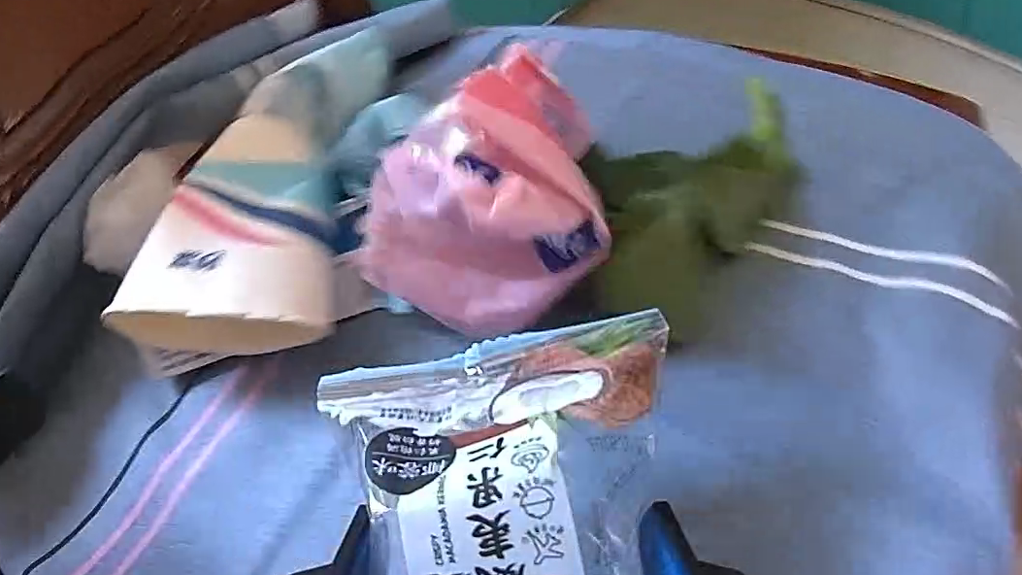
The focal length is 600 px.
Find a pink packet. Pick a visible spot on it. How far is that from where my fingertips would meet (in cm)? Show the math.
Where the fingertips would meet: pixel (523, 533), depth: about 12.9 cm
Pink packet: pixel (486, 220), depth: about 15.2 cm
Ahead = object depth - fingertip depth = 15.2 - 12.9 = 2.3 cm
Right of the fingertips: about -0.9 cm
Down from the fingertips: about -7.5 cm
Total distance = sqrt(ahead^2 + right^2 + down^2) = sqrt(2.3^2 + (-0.9)^2 + (-7.5)^2) = 7.9 cm
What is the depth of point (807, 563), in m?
0.132
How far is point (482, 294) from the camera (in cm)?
16.9
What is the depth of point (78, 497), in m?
0.194
